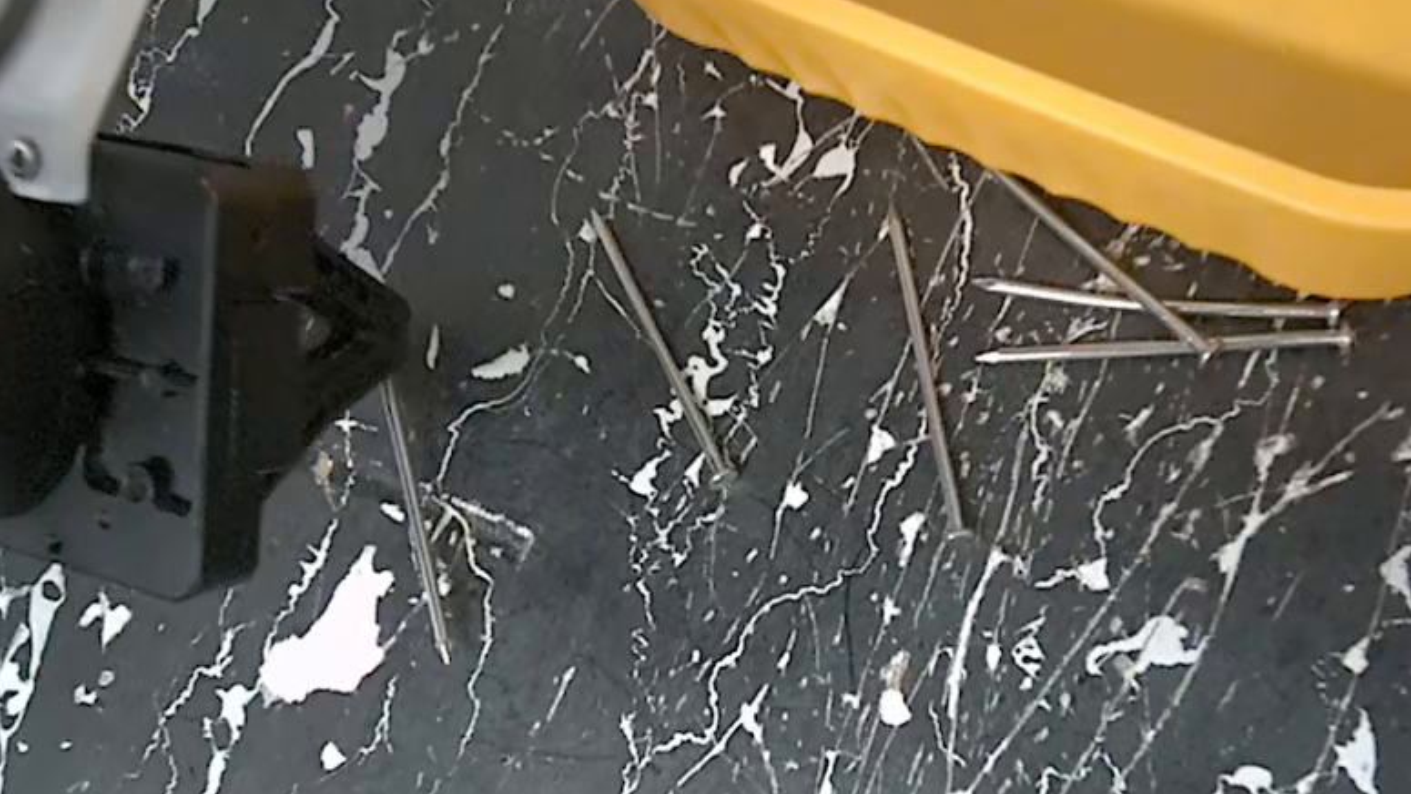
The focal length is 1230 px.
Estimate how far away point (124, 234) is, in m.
0.202
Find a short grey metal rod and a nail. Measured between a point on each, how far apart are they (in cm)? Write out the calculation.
Short grey metal rod: pixel (590, 221), depth ≈ 30.0 cm
Nail: pixel (1136, 281), depth ≈ 26.2 cm
Offset in the image plane ≈ 12.6 cm
Depth offset = 30.0 − 26.2 = 3.8 cm
Total distance = √(offset in the image plane² + depth offset²) = √(12.6² + 3.8²) = 13.2 cm
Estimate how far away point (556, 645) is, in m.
0.281
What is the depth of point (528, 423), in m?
0.294
